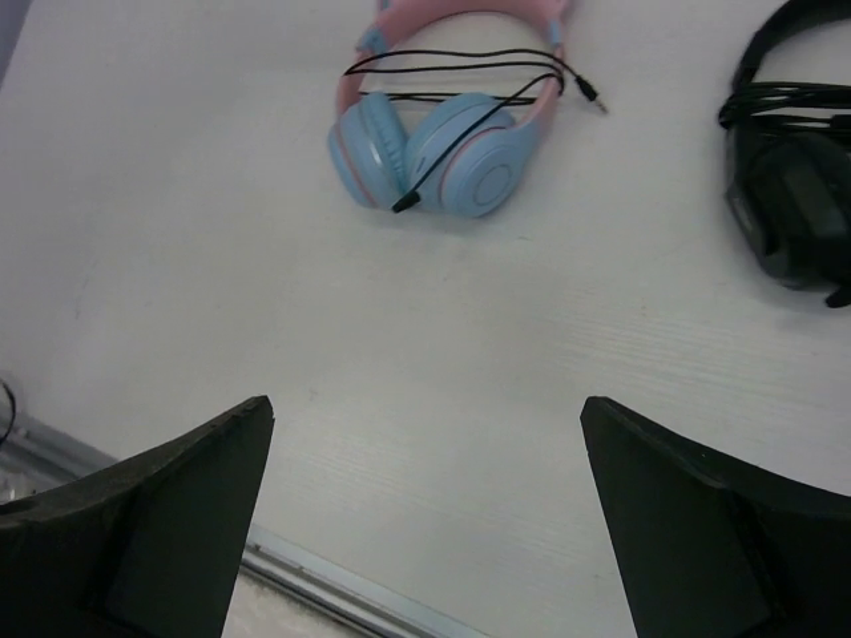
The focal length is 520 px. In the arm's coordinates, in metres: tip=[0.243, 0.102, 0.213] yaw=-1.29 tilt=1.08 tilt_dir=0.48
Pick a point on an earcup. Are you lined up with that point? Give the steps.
Earcup: at (367, 142)
Going straight down, the gripper lands at: (544, 419)
Offset right in the picture: about -0.097 m
Offset up in the picture: about 0.184 m
Picture right, in the arm's axes = (cos(yaw), sin(yaw)) = (cos(-1.29), sin(-1.29)) = (0.277, -0.961)
Picture up, in the arm's axes = (-sin(yaw), cos(yaw)) = (0.961, 0.277)
Move = offset right * picture right + offset up * picture up = -0.097 * (0.277, -0.961) + 0.184 * (0.961, 0.277) = (0.150, 0.144) m
Goal = tip + move = (0.243, 0.102) + (0.150, 0.144) = (0.393, 0.246) m
Length of the move = sqrt(0.150^2 + 0.144^2) = 0.208 m
Lined up (within 0.02 m)? 0.208 >= 0.02, so no
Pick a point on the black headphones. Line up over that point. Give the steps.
Black headphones: at (787, 160)
Going straight down, the gripper lands at: (544, 419)
Offset right in the picture: about 0.146 m
Offset up in the picture: about 0.133 m
Picture right, in the arm's axes = (cos(yaw), sin(yaw)) = (cos(-1.29), sin(-1.29)) = (0.277, -0.961)
Picture up, in the arm's axes = (-sin(yaw), cos(yaw)) = (0.961, 0.277)
Move = offset right * picture right + offset up * picture up = 0.146 * (0.277, -0.961) + 0.133 * (0.961, 0.277) = (0.168, -0.103) m
Goal = tip + move = (0.243, 0.102) + (0.168, -0.103) = (0.411, -0.001) m
Length of the move = sqrt(0.168^2 + (-0.103)^2) = 0.197 m
Lined up to begin with (within 0.02 m)? 0.197 >= 0.02, so no
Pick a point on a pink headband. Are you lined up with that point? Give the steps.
Pink headband: at (403, 19)
Going straight down, the gripper lands at: (544, 419)
Offset right in the picture: about -0.095 m
Offset up in the picture: about 0.328 m
Picture right, in the arm's axes = (cos(yaw), sin(yaw)) = (cos(-1.29), sin(-1.29)) = (0.277, -0.961)
Picture up, in the arm's axes = (-sin(yaw), cos(yaw)) = (0.961, 0.277)
Move = offset right * picture right + offset up * picture up = -0.095 * (0.277, -0.961) + 0.328 * (0.961, 0.277) = (0.289, 0.182) m
Goal = tip + move = (0.243, 0.102) + (0.289, 0.182) = (0.532, 0.284) m
Length of the move = sqrt(0.289^2 + 0.182^2) = 0.342 m
Lined up (within 0.02 m)? 0.342 >= 0.02, so no
